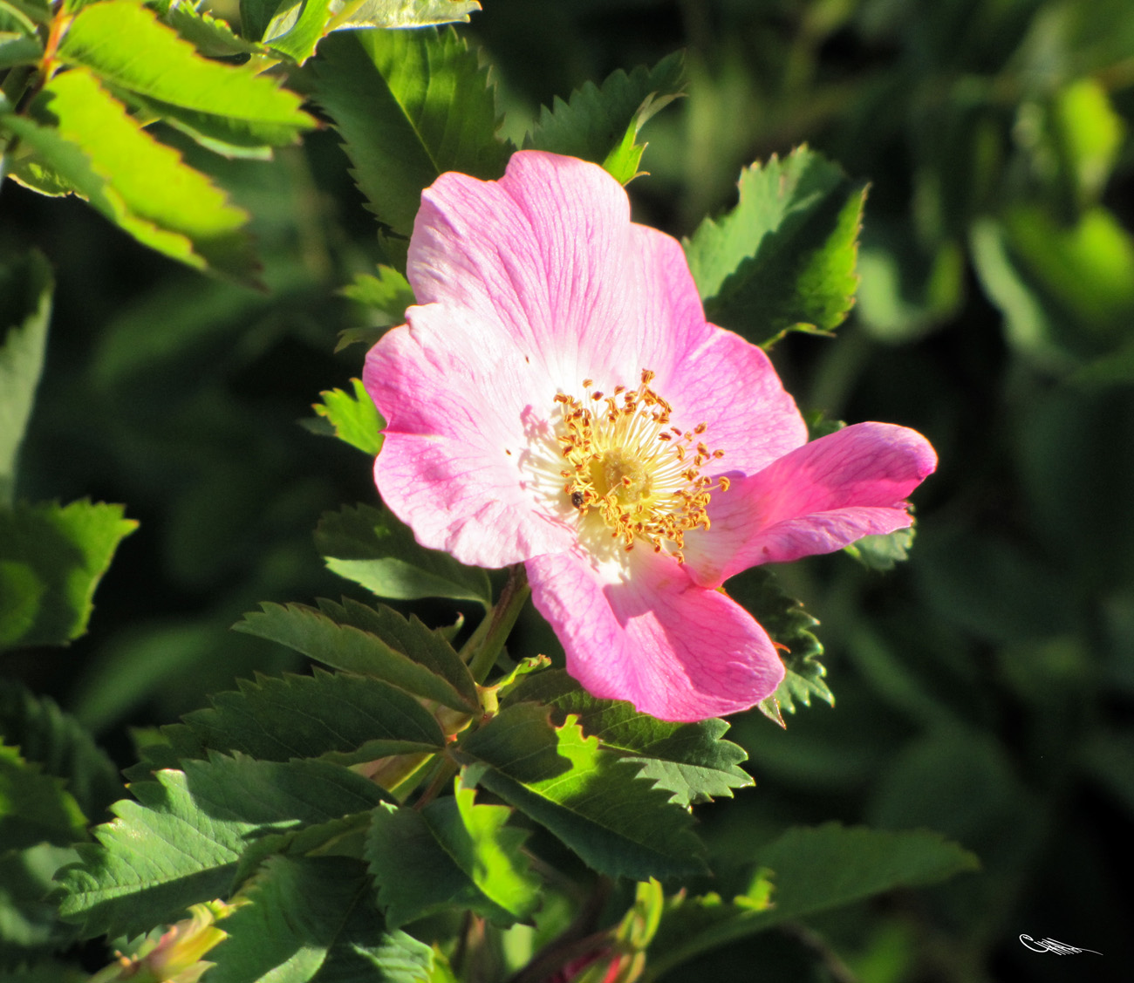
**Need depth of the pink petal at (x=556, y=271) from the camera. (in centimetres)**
14.5 centimeters.

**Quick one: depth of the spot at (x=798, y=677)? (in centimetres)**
14.1 centimeters.

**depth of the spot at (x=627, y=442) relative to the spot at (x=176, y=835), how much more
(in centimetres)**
3.3 centimeters.

